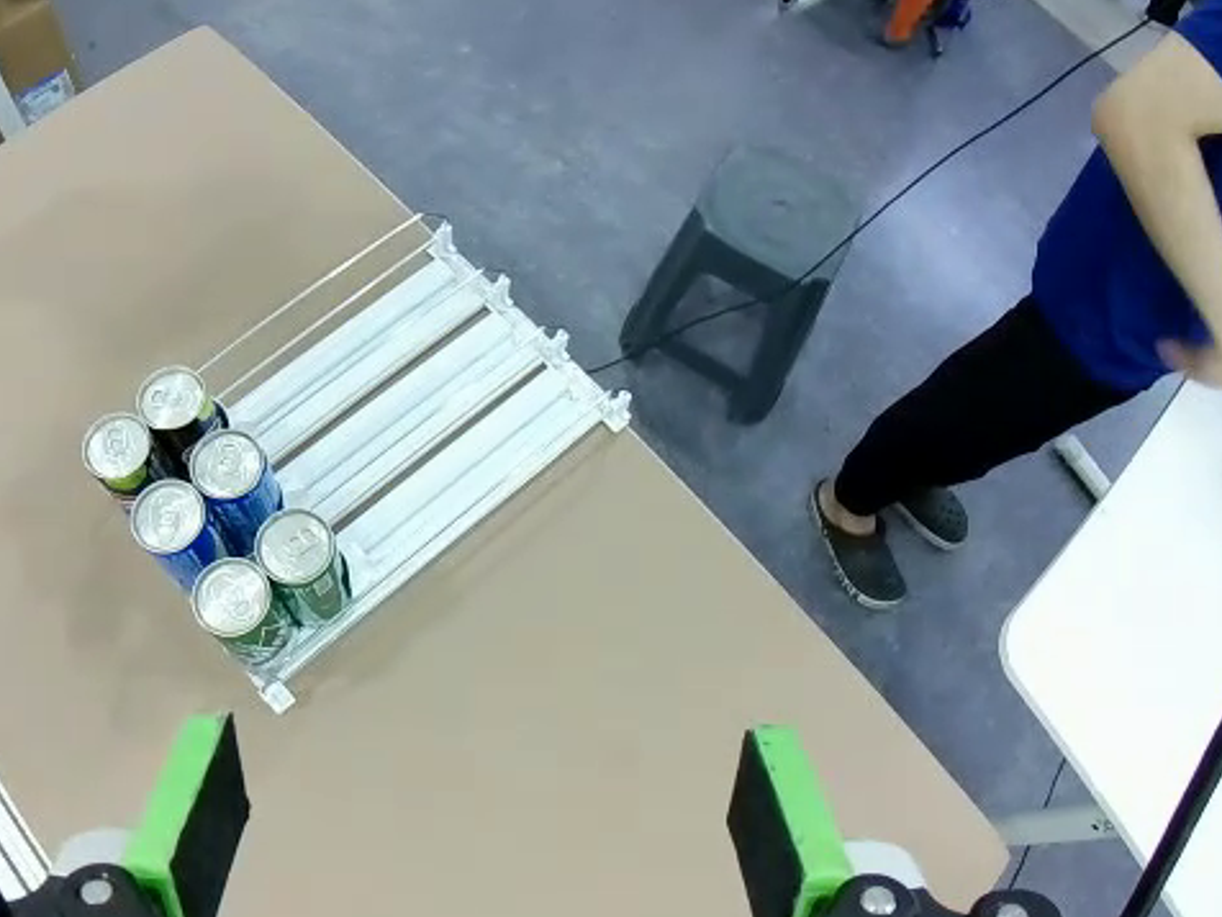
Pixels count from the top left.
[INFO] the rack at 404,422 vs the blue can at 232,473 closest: blue can
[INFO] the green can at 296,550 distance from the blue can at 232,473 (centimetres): 7.1
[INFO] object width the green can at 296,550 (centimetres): 4.6
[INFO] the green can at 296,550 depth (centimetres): 59.2
